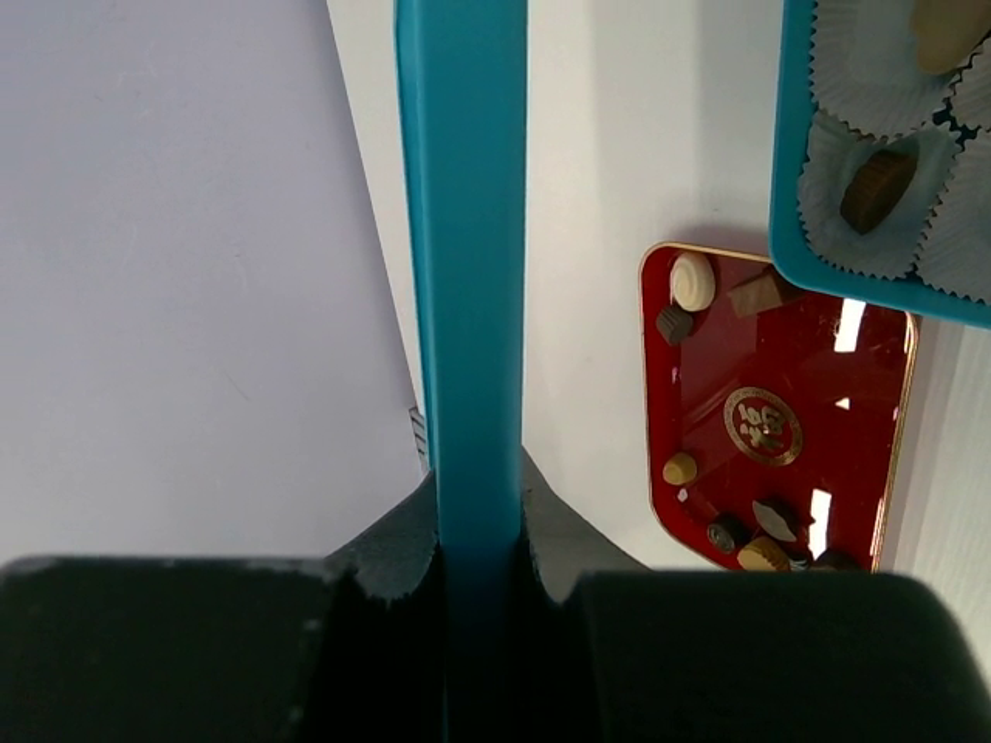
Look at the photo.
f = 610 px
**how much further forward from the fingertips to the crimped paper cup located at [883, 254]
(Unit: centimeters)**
About 13.3 centimeters, forward only.

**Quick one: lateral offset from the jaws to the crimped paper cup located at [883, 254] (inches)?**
Just about 6.9 inches right.

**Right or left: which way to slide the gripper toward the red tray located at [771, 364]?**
For the red tray located at [771, 364], it's right.

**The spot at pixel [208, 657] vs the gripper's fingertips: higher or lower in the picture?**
In the picture, the spot at pixel [208, 657] appears lower than the gripper's fingertips.

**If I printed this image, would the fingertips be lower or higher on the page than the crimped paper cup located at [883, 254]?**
The fingertips are lower in the image.

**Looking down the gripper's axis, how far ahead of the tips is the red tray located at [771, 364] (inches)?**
Looks like 6.1 inches.

